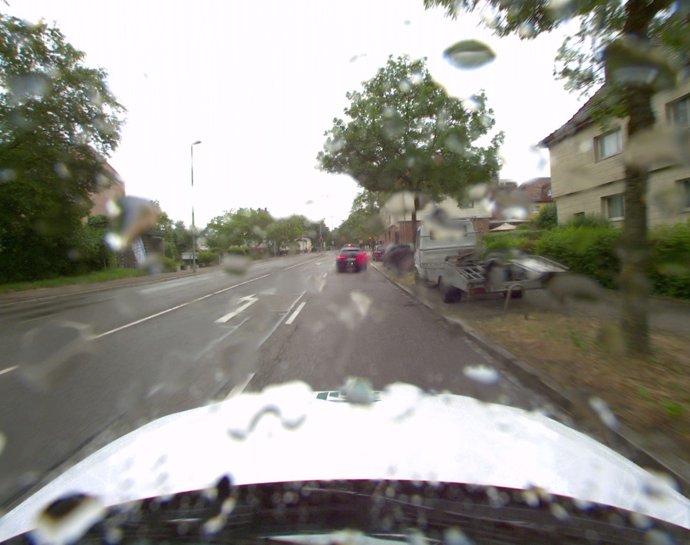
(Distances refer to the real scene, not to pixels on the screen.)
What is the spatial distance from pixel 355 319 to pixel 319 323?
2.73 ft

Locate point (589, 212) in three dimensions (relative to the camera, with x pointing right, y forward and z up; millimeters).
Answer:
(11204, 17641, 2731)

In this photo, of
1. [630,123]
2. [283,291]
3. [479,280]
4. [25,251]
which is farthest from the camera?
[25,251]

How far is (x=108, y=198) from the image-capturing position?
129 ft

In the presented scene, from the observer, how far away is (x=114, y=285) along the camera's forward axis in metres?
20.8

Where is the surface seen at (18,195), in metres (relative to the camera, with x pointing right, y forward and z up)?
(-14.00, 16.26, 3.28)

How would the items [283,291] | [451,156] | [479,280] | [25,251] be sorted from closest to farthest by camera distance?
[479,280]
[283,291]
[451,156]
[25,251]

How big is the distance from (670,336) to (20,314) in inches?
581

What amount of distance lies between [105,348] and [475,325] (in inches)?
237

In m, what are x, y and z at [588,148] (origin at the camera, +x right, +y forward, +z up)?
(10.91, 17.07, 5.50)

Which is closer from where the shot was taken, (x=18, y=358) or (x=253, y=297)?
(x=18, y=358)

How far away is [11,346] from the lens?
260 inches

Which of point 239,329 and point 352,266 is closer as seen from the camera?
point 239,329

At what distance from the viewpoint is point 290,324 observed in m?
7.62

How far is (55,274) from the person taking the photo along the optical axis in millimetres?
24611

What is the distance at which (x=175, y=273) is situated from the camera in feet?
91.4

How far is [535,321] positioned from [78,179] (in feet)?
68.8

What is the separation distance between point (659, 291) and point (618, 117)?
17.9 ft

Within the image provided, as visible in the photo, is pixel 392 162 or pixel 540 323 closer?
pixel 540 323

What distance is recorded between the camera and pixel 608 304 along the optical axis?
296 inches

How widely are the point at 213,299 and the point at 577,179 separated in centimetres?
1696

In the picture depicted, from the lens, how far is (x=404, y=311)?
9.08 meters

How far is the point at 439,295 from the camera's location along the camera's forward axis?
35.5 feet
